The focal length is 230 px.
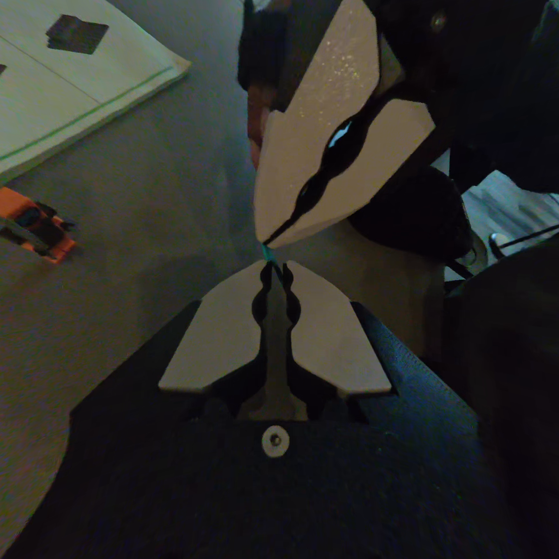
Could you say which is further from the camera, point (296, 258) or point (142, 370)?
point (296, 258)

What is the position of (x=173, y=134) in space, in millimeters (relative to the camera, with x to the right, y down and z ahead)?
(-87, -119, 193)

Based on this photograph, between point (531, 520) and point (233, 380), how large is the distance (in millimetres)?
214

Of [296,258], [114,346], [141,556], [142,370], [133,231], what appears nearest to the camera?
[141,556]

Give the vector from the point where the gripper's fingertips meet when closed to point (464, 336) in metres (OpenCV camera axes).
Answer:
(0.168, 0.061, 0.067)

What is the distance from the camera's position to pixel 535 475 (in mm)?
145

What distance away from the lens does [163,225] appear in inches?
6.51

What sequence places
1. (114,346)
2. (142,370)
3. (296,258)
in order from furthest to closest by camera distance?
(296,258) → (114,346) → (142,370)

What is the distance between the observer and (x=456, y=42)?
88 mm

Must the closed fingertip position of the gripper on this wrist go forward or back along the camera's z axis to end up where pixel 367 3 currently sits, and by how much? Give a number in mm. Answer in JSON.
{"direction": "back", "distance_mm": 66}

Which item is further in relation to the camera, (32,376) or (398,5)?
(32,376)

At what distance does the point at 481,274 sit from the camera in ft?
0.777

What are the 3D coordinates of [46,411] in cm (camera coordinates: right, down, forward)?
(-11.3, 6.4, 11.4)

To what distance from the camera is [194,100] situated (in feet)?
0.699

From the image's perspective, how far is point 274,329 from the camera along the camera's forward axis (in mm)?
172

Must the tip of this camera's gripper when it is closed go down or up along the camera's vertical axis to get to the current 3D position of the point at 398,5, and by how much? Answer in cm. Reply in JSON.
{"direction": "up", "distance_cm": 8.5}

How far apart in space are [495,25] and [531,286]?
7.28 inches

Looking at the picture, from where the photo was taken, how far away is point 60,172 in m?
0.151

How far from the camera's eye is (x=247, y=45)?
0.321 ft

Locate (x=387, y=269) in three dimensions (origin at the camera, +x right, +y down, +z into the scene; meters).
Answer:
(0.110, -0.010, 0.237)

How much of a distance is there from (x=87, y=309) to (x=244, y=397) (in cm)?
11.8

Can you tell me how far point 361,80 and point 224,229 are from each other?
0.125 m

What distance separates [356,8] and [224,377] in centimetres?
12.5

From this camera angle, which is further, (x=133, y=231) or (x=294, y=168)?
(x=133, y=231)

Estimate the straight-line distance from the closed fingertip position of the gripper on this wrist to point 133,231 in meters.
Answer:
0.100

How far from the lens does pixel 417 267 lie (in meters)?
0.255

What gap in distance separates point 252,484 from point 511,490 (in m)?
0.212
